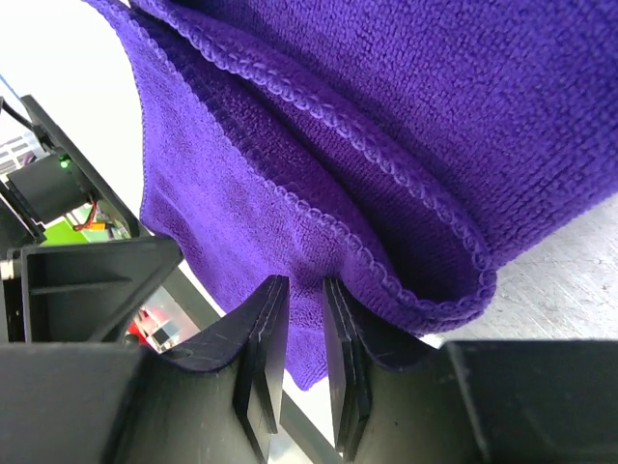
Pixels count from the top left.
hey which is further back, point (112, 39) or point (247, 447)
Reply in plain English.
I'd go with point (112, 39).

Tell me how far into the scene point (298, 22) sits, measured from the camera. I need it in millimeters. Reply in plain English.
It's roughly 93 millimeters from the lens.

Which is nearest the camera out of point (305, 262) and point (491, 132)? Reply in plain English.
Point (491, 132), by the look of it.

What depth would a depth sensor at the camera report for point (133, 133) (millimeters)? Reply in plain English.
Roughly 238 millimeters.

How much is the distance from point (305, 262) to point (112, 39) (millimeters)? Reply in plain English.
I get 146 millimeters.

Depth estimate for point (530, 149), please. I need it in millimeters. Reply in plain English.
Close to 70 millimeters.

What's the spatial distance between point (133, 133) and point (247, 447) (millimeters)? Reply in plain English.
approx 219 millimeters

